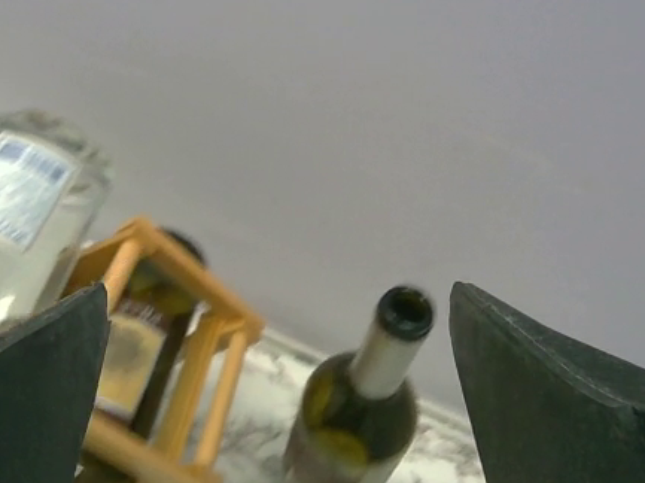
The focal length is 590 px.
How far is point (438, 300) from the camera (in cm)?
48.8
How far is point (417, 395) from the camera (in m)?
0.58
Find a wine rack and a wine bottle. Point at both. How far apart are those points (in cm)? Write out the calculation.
Wine rack: at (200, 364), depth ~ 39.4 cm
Wine bottle: at (353, 433), depth ~ 33.8 cm
Offset in the image plane ~ 10.2 cm
Depth offset = 39.4 - 33.8 = 5.6 cm
Straight-line distance = sqrt(offset in the image plane**2 + depth offset**2) = sqrt(10.2**2 + 5.6**2) = 11.6 cm
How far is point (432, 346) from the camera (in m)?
0.53
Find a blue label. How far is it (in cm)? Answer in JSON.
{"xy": [9, 187], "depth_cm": 32.4}
